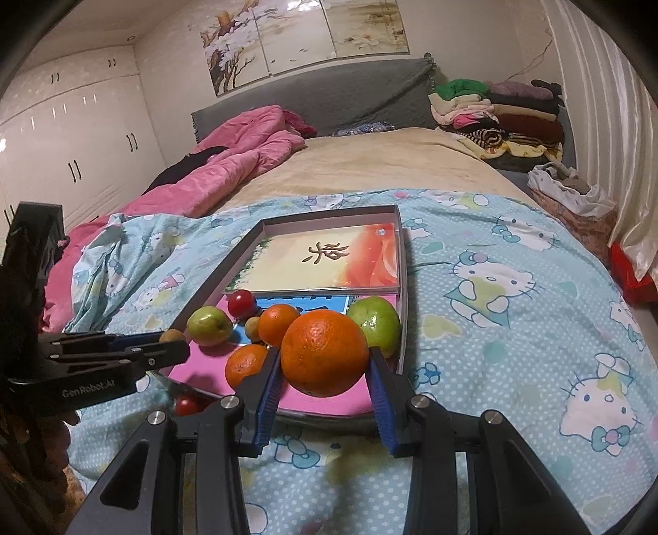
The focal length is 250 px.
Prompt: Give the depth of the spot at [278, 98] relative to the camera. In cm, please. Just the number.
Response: 161.3

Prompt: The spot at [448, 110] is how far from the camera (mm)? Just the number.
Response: 1171

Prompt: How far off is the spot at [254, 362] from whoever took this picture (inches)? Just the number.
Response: 6.6

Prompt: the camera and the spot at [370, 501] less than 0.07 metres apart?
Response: No.

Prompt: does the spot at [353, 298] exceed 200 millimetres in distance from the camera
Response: Yes.

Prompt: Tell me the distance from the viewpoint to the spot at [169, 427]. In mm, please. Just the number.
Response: 60

